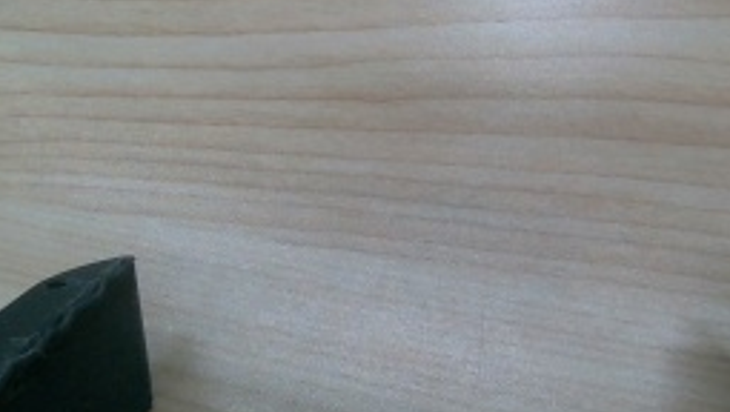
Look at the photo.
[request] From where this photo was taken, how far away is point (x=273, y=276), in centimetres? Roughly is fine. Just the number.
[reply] 11
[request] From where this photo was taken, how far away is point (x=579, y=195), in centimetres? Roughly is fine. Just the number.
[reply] 11
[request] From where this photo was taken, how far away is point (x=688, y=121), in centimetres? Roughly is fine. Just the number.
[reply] 12
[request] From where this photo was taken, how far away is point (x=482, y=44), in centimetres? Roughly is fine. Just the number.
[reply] 13
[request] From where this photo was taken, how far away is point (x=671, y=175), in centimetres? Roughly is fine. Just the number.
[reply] 11
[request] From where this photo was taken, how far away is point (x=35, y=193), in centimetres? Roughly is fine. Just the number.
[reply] 12
